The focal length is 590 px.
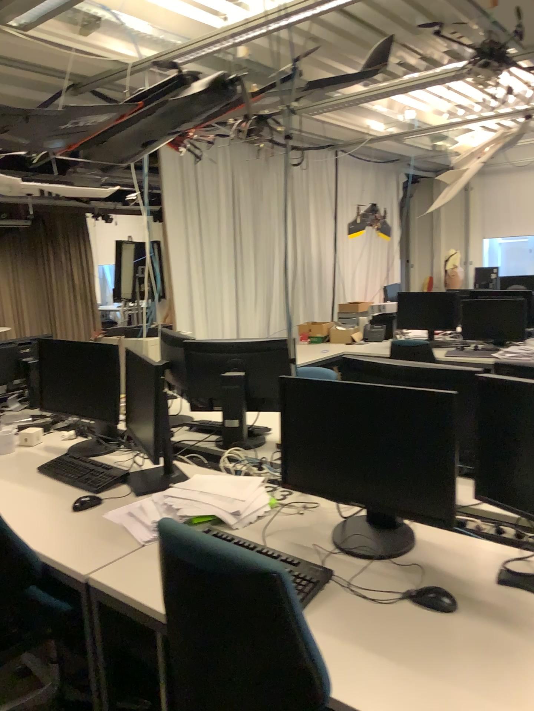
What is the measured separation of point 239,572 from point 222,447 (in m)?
1.65

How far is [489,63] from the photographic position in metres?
2.46

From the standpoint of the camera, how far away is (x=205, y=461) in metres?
2.56

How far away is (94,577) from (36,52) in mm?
3045

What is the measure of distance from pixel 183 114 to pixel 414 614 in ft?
5.35

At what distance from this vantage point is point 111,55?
3645 mm

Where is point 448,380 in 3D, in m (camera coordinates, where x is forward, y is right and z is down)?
(1.65, 0.51, 0.09)

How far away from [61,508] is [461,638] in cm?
141

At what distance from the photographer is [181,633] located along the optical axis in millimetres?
1178

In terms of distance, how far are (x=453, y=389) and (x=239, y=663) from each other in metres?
0.86

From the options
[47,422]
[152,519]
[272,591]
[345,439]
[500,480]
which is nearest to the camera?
[272,591]

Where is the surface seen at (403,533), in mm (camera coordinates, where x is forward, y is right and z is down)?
(1755, 408, 552)

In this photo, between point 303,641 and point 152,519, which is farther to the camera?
point 152,519

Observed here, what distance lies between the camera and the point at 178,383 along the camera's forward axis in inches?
114

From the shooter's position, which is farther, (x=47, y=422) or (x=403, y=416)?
(x=47, y=422)

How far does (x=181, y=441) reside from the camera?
2773mm

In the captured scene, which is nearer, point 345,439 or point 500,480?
point 500,480

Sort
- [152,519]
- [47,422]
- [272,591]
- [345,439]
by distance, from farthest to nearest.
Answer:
[47,422]
[152,519]
[345,439]
[272,591]

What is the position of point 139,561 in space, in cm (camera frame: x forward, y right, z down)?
(170, -36, 61)

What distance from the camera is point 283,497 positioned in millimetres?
2096

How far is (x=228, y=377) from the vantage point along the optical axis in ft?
9.06

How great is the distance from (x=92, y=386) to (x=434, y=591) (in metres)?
1.91

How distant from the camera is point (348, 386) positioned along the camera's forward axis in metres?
1.73
